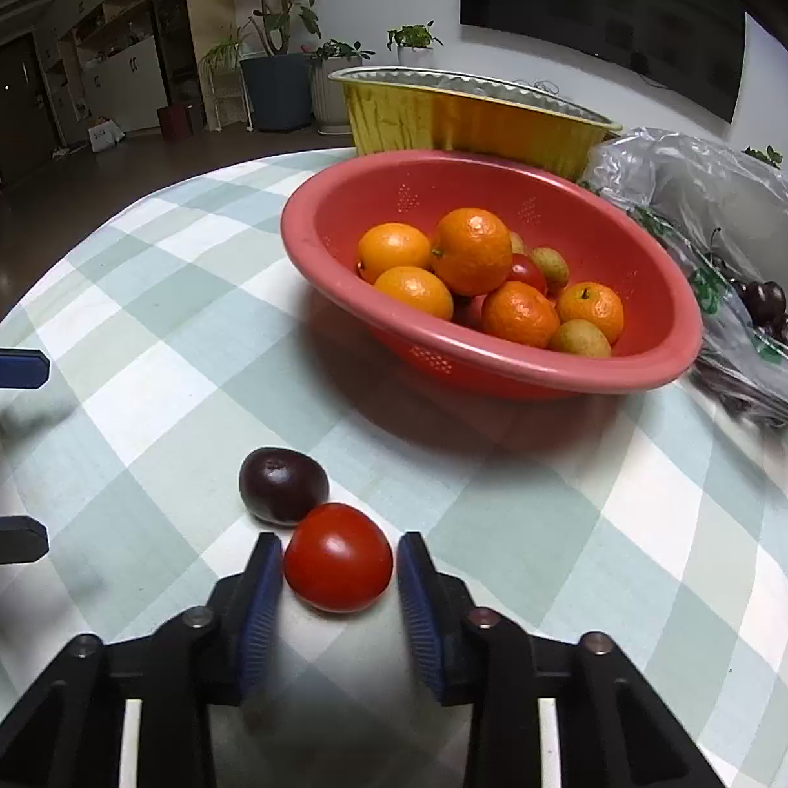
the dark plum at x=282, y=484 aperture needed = 3.0 centimeters
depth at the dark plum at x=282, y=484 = 12.0 centimeters
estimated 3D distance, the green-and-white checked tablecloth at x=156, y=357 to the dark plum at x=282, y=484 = 11.3 centimeters
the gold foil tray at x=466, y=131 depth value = 18.1 centimeters
